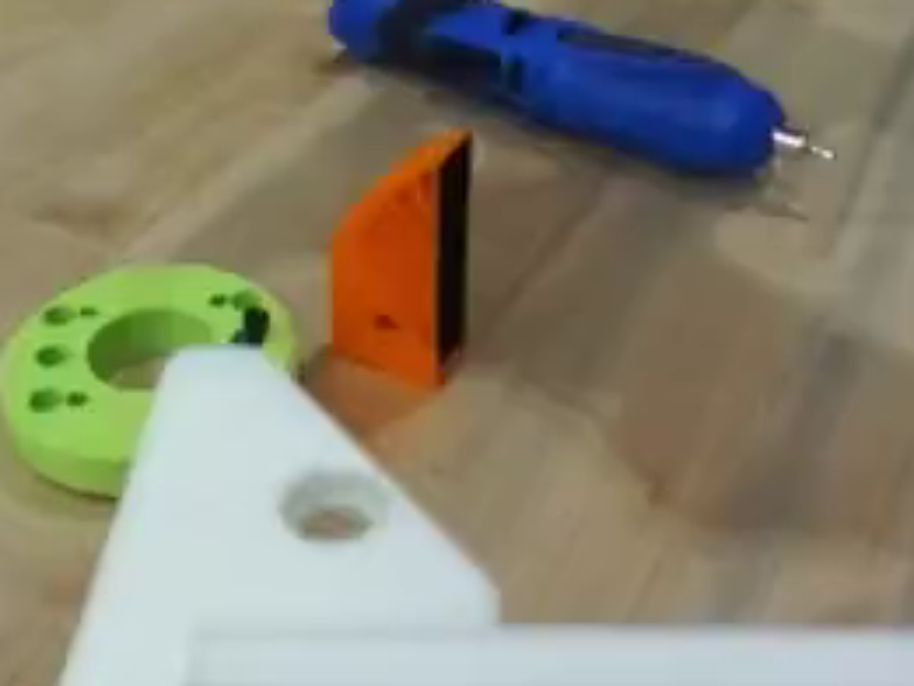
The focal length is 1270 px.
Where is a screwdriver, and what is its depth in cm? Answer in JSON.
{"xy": [628, 92], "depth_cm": 50.0}
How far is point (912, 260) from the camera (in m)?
0.474
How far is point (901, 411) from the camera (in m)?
0.408
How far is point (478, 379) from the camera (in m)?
0.412
